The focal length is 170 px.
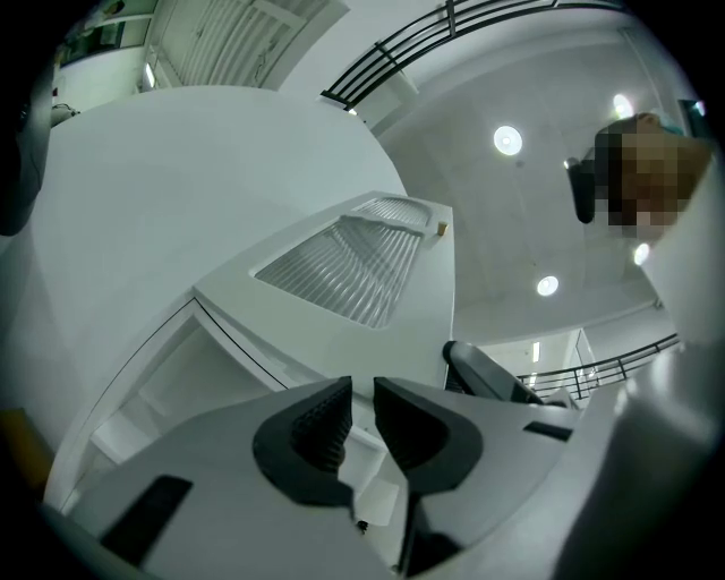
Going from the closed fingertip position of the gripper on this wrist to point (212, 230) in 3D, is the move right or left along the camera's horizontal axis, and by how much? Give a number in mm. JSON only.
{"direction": "left", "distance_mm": 456}

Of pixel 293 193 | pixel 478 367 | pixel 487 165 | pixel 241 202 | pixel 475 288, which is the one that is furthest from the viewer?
pixel 475 288

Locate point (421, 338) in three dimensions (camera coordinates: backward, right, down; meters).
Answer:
(-0.139, 0.052, 0.041)

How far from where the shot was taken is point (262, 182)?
0.553 m

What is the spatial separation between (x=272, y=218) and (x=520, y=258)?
5481 millimetres

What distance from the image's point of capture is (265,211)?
0.547 metres

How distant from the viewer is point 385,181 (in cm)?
151.8

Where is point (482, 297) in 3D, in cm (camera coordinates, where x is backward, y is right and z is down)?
(-460.8, 367.4, 20.2)

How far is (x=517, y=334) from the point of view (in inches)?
168.84

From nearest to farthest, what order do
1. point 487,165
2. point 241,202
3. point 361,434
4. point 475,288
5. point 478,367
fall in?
point 478,367 < point 361,434 < point 241,202 < point 487,165 < point 475,288

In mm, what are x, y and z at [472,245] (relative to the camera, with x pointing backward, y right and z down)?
(-4078, 3005, -1235)

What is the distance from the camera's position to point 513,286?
3.936 meters

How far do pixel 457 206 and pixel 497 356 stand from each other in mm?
5030

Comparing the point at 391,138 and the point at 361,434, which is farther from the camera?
the point at 391,138

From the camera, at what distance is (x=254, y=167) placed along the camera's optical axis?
21.05 inches

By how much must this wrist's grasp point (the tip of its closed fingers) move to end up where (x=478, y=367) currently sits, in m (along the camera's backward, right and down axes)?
(0.005, 0.078, 0.003)

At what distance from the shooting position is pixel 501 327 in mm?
4525

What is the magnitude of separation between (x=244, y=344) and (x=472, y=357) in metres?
0.279

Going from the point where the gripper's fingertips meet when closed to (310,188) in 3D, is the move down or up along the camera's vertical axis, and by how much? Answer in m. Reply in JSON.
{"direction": "up", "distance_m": 0.549}

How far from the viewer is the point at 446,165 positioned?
3239 mm

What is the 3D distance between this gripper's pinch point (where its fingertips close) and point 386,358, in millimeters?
20

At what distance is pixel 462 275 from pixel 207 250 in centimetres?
546.9

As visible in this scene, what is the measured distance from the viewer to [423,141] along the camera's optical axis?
120.61 inches

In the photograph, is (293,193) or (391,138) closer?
(293,193)

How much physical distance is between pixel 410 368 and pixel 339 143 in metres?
1.528

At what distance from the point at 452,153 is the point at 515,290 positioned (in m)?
4.033

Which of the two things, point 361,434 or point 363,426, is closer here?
point 361,434
